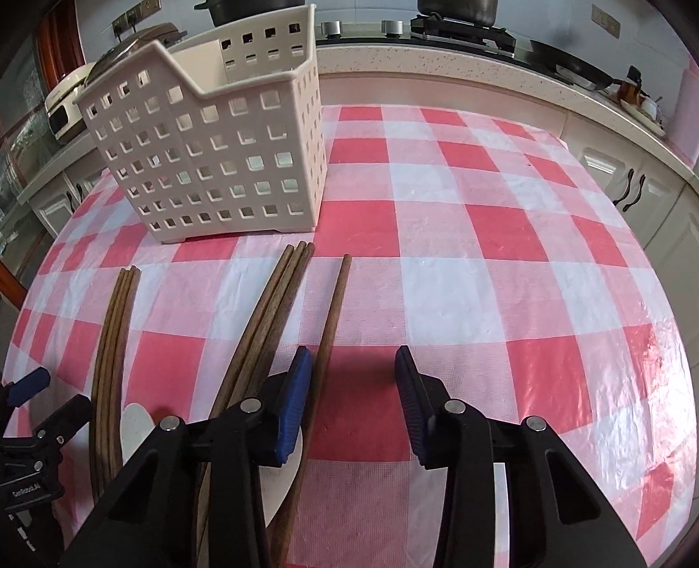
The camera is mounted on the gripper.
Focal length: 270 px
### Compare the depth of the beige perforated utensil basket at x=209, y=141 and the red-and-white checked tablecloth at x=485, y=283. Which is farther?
The red-and-white checked tablecloth.

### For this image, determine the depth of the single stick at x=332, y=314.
About 146 mm.

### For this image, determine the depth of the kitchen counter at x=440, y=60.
About 261 mm.

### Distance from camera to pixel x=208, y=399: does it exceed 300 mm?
No.

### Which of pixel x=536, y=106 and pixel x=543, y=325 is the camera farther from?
Pixel x=536, y=106.

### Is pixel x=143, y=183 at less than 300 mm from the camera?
Yes.

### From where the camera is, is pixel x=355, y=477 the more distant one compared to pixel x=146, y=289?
No.

